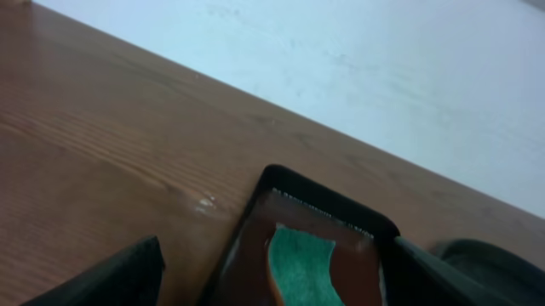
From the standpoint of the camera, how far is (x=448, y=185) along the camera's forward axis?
627 mm

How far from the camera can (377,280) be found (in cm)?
31.6

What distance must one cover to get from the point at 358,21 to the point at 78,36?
1.741 feet

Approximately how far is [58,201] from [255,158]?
24.4 cm

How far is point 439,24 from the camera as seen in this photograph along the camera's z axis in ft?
1.647

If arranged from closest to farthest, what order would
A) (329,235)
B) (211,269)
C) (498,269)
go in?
(211,269), (329,235), (498,269)

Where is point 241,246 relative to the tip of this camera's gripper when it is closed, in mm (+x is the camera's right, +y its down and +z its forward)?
(-33, 61, 188)

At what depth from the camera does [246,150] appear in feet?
1.431

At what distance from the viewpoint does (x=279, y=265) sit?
0.853 ft

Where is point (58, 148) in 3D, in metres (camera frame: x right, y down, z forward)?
(-0.238, -0.006, 0.301)

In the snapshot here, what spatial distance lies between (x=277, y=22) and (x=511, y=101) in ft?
1.646

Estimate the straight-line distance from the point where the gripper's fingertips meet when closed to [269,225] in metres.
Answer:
0.230

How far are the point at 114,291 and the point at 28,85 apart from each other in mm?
428

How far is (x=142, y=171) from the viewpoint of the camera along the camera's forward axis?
320 mm

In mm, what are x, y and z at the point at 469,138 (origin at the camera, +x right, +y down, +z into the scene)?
(435, -32, 612)

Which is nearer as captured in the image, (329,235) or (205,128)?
(329,235)

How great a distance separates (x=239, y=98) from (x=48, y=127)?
1.081 ft

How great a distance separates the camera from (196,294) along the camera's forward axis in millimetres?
235

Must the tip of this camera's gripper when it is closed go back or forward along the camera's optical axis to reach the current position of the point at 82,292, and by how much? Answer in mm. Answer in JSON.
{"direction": "back", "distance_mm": 37}

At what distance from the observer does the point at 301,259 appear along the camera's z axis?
267 mm

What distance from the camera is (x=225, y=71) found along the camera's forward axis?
0.594 metres

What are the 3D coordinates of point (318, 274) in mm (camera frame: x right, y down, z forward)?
(42, 116, 264)

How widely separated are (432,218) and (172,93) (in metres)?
0.508

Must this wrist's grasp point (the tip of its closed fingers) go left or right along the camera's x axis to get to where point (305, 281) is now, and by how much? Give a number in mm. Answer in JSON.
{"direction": "right", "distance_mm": 29}

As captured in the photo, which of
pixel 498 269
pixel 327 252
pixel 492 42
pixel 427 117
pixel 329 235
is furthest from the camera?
pixel 427 117

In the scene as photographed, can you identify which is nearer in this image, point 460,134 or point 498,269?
point 498,269
